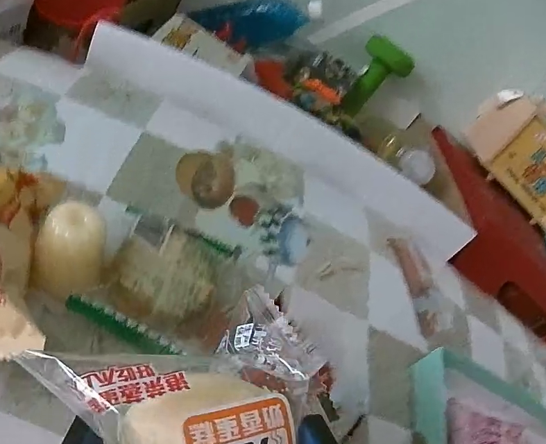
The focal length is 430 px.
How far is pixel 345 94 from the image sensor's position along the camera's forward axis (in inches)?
22.76

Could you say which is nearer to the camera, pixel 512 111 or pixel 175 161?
pixel 175 161

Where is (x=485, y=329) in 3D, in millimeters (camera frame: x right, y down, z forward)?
(206, 90, 362)

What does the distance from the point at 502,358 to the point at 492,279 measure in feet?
0.534

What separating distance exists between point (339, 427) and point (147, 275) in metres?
0.113

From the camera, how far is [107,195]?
227mm

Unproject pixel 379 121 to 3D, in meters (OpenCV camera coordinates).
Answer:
(0.171, -0.164, 0.658)

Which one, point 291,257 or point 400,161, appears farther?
point 400,161

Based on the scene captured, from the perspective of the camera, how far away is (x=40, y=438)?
12.6cm

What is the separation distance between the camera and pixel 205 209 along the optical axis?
259 mm

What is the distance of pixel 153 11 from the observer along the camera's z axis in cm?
46.9

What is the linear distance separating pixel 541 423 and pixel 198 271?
34.4 centimetres

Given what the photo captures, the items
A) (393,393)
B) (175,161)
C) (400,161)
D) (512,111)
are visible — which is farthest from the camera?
(512,111)

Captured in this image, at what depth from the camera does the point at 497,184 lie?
631 millimetres

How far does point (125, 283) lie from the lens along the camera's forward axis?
172 mm

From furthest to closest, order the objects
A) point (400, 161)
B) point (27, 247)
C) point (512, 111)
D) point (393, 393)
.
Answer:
point (512, 111) → point (400, 161) → point (393, 393) → point (27, 247)

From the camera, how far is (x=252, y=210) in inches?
11.05

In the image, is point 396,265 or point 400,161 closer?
point 396,265

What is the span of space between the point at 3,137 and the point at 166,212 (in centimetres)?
11.1

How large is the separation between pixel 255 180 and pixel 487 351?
10.05 inches

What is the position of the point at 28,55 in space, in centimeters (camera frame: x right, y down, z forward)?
(-17.4, -13.7, 26.9)

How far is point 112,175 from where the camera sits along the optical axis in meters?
0.238

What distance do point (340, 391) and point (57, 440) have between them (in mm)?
154
